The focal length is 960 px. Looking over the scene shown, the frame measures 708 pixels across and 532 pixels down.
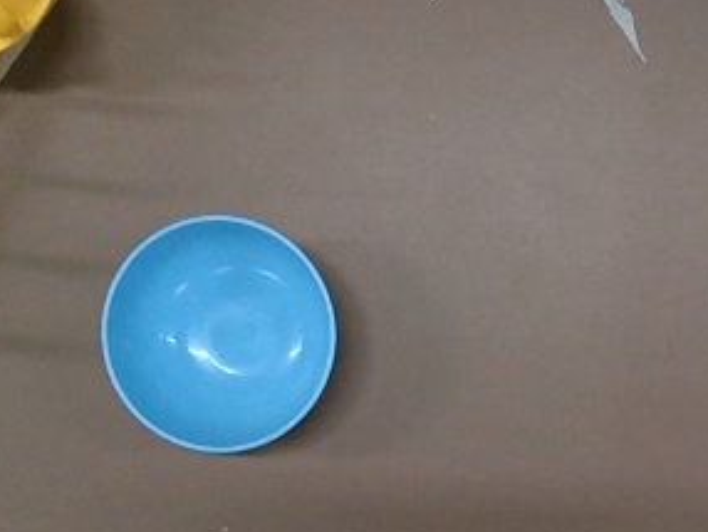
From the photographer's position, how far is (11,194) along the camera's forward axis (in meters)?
0.639

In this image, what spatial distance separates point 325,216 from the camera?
1.979ft

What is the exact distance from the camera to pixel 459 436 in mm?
581

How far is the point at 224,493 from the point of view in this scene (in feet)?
1.985

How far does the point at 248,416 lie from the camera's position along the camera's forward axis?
0.586 metres

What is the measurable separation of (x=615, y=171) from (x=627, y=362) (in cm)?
11.6

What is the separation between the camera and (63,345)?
628 mm

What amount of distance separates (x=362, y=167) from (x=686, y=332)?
0.222m

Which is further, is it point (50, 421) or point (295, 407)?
point (50, 421)

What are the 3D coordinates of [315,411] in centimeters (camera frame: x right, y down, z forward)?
(-2.3, 9.1, 59.8)

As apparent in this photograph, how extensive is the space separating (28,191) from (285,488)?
0.245m

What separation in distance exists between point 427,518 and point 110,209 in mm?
274

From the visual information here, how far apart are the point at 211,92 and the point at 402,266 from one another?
0.520 feet

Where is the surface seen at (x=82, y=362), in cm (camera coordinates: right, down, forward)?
(-16.7, 6.2, 62.5)

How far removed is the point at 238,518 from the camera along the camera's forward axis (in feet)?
1.977

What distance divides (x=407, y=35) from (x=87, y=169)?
21.4 cm

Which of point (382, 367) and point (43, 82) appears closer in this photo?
point (382, 367)

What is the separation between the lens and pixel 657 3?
0.575 m

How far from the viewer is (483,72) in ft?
1.938

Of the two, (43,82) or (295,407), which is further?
(43,82)

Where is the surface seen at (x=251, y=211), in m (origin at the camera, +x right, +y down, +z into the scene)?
(-0.061, -0.032, 0.611)
